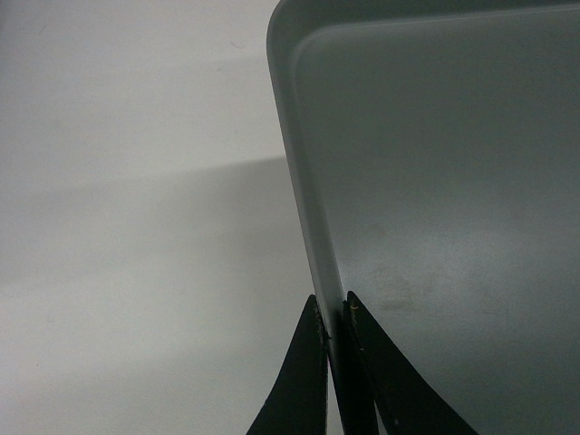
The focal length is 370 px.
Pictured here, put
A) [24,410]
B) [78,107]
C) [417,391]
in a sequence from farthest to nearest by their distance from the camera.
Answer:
1. [78,107]
2. [24,410]
3. [417,391]

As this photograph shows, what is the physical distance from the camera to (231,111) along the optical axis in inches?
9.68

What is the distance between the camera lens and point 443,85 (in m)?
0.139

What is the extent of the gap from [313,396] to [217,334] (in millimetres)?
129

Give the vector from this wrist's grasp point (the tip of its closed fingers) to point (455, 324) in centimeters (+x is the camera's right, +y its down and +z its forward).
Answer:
(3.6, 0.6, 0.2)

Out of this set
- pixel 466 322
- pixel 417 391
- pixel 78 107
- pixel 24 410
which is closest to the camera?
pixel 417 391

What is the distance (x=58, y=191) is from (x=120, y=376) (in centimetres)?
11.8

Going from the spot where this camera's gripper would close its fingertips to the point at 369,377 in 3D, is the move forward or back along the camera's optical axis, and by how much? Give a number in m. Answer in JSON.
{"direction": "back", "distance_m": 0.027}

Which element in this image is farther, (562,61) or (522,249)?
(562,61)

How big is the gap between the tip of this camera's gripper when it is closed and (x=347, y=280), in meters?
0.011

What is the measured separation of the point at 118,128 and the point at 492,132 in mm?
219

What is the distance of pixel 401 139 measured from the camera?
0.418 ft

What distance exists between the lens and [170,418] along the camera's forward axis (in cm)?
17.0

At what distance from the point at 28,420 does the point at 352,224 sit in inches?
6.91

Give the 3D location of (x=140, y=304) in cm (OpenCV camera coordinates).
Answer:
(-8.1, 4.2, 19.1)

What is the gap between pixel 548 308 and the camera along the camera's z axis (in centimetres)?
10.6

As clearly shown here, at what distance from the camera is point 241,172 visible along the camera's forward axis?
225 millimetres

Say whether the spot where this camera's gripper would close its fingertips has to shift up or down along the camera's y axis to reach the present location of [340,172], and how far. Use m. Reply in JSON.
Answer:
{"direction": "up", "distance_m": 0.040}

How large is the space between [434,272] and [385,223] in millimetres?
21

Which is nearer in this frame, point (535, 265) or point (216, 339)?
point (535, 265)

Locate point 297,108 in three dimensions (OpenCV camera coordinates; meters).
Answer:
(0.001, -0.042, 0.130)

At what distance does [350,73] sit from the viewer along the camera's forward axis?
140 millimetres

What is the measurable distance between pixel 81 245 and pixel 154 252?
4.2cm

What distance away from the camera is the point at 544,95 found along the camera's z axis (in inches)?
5.40

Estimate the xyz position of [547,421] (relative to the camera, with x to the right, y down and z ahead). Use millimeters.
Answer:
(67, 52, 95)

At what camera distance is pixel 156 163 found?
9.03 inches

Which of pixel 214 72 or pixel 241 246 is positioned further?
pixel 214 72
